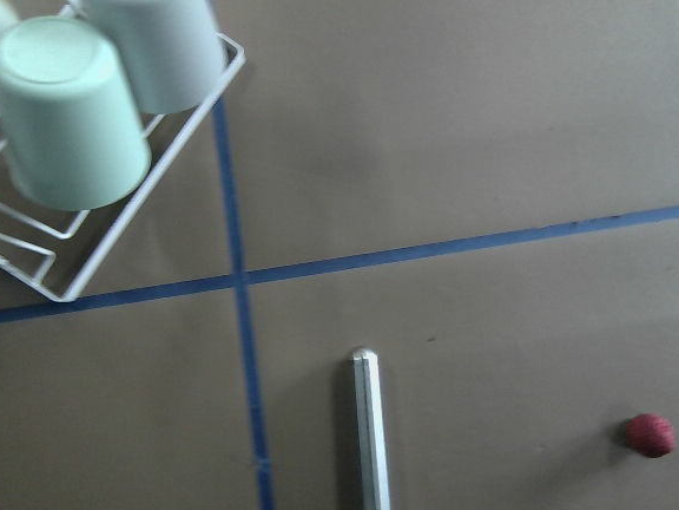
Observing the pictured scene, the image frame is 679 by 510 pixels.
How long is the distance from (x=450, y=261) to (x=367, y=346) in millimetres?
91

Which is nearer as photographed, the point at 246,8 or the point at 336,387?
the point at 336,387

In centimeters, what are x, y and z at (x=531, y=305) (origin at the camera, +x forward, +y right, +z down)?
(41.9, 14.7, 3.8)

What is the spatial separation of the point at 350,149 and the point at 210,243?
0.423ft

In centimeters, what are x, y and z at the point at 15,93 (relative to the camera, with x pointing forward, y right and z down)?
(25.6, -15.1, -7.5)

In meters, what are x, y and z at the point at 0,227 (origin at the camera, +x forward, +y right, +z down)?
(0.401, -0.247, -0.020)

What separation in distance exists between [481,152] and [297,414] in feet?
0.802

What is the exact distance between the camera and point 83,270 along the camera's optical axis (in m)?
0.398

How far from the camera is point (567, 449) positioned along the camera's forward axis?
40.7 cm

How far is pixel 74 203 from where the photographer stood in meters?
0.310

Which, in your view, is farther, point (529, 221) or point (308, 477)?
point (529, 221)

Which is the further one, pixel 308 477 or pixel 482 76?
pixel 482 76

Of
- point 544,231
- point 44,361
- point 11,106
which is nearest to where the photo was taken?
point 11,106

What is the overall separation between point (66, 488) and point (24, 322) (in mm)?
120

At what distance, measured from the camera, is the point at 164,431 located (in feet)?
1.284

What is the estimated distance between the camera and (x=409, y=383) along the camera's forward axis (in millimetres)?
406

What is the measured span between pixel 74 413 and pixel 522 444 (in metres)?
0.325

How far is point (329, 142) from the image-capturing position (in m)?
0.425

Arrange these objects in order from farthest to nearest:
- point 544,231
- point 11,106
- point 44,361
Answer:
point 544,231, point 44,361, point 11,106

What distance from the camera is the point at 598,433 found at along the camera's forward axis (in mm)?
410

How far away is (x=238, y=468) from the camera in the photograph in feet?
1.284

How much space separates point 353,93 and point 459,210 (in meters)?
0.123

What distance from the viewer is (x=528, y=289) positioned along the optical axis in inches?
16.54
